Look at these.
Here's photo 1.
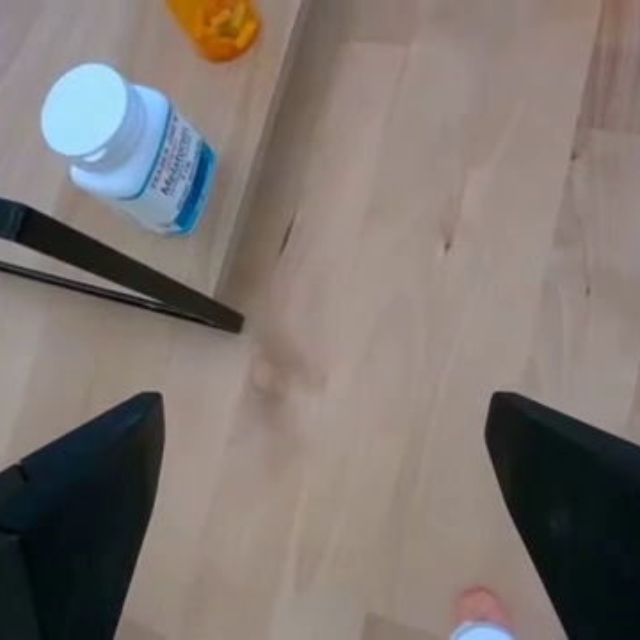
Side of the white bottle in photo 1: left.
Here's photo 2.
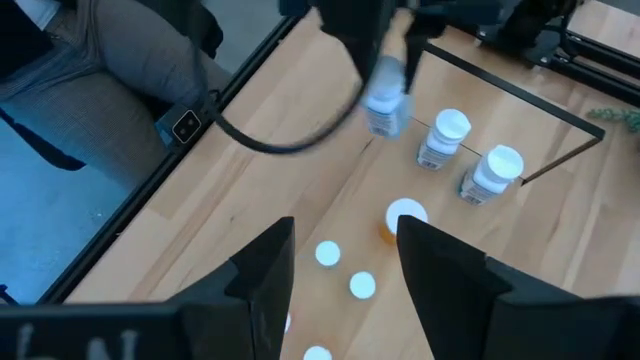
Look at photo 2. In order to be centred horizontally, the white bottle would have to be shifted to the left.
